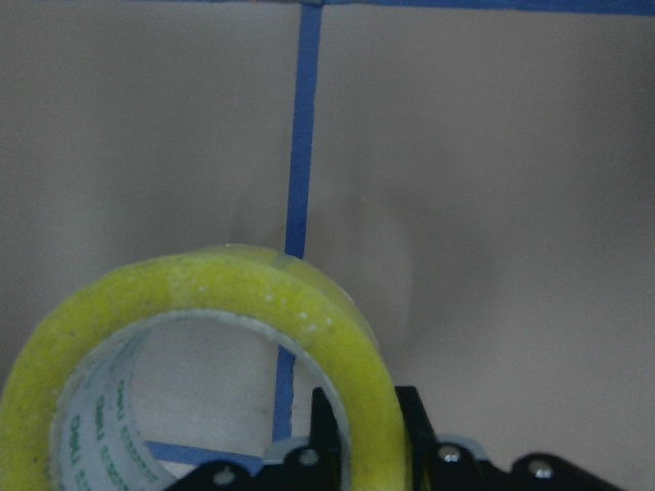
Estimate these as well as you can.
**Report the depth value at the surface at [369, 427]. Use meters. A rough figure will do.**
0.12 m

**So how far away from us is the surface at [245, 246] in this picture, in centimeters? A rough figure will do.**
23 cm

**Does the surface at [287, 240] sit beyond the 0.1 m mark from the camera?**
yes

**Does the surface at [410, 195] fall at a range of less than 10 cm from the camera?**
no

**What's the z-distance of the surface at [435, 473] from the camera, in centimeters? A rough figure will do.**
11 cm

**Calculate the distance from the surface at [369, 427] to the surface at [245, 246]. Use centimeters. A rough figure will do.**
12 cm

